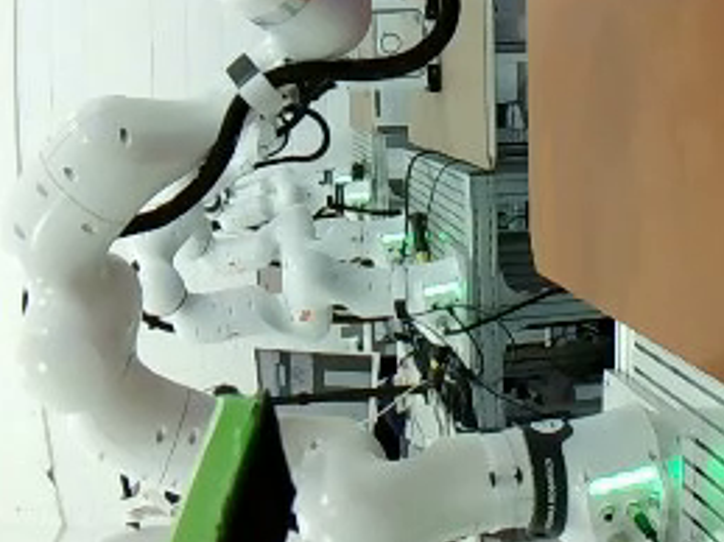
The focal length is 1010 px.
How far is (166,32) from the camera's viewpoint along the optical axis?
3.546m

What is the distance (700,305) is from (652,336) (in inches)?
4.09

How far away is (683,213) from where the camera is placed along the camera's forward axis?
0.818 m

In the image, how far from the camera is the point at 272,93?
920mm

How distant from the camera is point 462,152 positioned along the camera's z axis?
6.406ft

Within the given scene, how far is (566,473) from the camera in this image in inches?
37.77

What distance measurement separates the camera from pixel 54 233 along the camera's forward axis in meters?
0.815

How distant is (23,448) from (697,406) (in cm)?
324.3

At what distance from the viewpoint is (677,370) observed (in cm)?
93.8

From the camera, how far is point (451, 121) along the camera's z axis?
79.30 inches

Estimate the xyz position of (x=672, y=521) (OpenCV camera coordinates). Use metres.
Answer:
(0.293, 0.249, 0.936)

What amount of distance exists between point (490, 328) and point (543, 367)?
0.209 m

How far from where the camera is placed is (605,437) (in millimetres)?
969

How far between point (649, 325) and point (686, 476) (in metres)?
0.157

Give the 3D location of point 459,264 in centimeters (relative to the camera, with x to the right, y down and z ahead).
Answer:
(18.6, -1.3, 193.2)

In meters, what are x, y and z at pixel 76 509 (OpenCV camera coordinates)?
(-1.107, 0.911, 3.718)
